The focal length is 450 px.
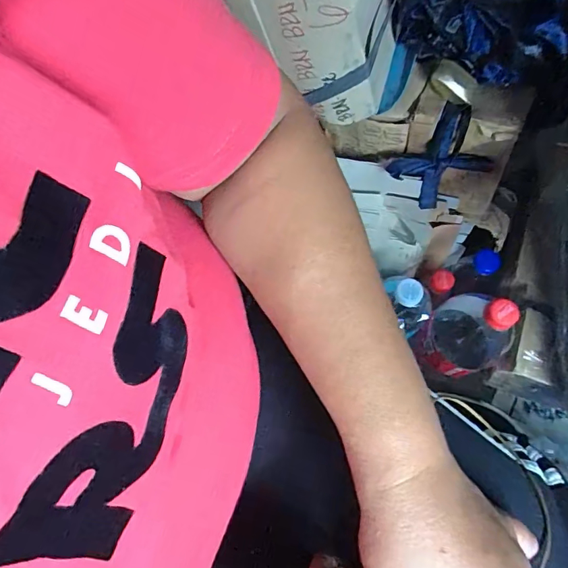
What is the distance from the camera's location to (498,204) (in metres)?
0.580

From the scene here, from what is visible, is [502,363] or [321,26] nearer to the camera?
[321,26]

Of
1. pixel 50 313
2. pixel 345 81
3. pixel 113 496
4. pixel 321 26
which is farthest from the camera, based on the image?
pixel 345 81

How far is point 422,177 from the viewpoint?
1.681 ft

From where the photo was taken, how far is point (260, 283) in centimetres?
24.2

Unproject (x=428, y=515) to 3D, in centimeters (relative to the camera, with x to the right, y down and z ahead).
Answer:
(6.5, 10.5, 20.4)

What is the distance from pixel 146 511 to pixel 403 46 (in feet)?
1.671

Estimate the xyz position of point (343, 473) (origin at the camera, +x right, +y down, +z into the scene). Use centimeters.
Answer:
(3.8, 12.1, 28.7)

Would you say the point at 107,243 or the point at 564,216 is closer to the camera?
the point at 107,243

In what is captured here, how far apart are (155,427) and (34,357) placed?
6.3cm

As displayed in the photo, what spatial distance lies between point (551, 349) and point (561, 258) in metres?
0.110

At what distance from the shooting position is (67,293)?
13.5 cm

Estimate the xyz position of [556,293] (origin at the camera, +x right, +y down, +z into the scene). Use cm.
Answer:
(32.7, 1.1, 53.5)

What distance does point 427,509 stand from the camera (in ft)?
0.673

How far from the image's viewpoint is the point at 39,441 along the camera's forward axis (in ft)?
0.437

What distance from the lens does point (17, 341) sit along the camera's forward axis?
12.5 cm

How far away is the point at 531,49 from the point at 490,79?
4.5 cm

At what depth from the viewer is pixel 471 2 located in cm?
40.0

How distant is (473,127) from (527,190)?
6.26 inches

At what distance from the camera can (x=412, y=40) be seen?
1.579 feet

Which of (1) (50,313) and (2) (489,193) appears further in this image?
(2) (489,193)

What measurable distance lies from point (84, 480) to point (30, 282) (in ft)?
0.235

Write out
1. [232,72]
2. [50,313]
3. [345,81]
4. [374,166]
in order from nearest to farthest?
[50,313] → [232,72] → [345,81] → [374,166]
